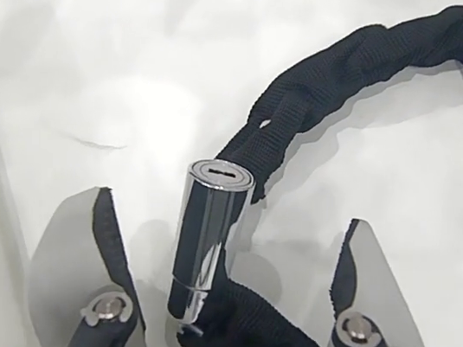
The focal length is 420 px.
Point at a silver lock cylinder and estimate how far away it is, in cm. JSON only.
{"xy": [220, 187], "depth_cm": 11.0}
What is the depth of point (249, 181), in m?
0.117
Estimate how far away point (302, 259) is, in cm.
14.9
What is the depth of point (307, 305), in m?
0.145
